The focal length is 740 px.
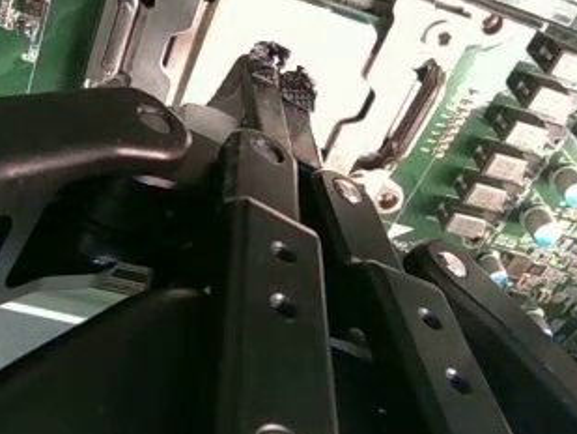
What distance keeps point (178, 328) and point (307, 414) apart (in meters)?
0.02

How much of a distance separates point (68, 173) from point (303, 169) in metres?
0.05

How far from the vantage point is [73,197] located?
0.341 ft

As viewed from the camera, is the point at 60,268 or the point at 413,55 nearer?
the point at 60,268

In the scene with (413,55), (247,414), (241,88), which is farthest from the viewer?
(413,55)

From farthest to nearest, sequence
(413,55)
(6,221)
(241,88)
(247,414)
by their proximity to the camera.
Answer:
(413,55)
(241,88)
(6,221)
(247,414)

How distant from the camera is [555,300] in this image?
9.66 inches

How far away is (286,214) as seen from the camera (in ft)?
0.35

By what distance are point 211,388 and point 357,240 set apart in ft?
0.15

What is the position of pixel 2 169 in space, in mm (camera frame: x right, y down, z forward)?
(-34, -6, 85)

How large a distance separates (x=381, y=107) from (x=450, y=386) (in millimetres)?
105

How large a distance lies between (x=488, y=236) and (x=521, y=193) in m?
0.02

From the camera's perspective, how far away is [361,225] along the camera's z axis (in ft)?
0.39

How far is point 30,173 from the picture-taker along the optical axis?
0.291 feet

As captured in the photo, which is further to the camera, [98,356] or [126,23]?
[126,23]

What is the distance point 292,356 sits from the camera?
79 millimetres

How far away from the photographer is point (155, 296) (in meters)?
0.09

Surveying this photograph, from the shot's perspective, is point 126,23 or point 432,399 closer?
point 432,399

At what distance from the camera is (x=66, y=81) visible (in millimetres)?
176

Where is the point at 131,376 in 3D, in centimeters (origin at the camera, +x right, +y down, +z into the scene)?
(-1.6, 1.6, 7.6)

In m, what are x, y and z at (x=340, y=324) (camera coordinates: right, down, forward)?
(0.007, 0.015, 0.105)

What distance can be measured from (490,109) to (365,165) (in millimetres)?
35

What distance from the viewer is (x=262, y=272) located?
89 mm
